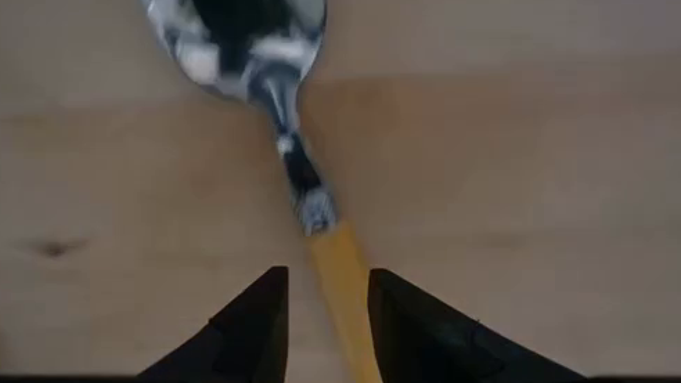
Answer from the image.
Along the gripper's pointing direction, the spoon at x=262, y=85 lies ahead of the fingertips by 2 cm.
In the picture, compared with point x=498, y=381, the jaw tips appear higher.
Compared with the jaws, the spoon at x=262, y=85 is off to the left.
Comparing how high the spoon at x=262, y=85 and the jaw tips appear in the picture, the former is higher.
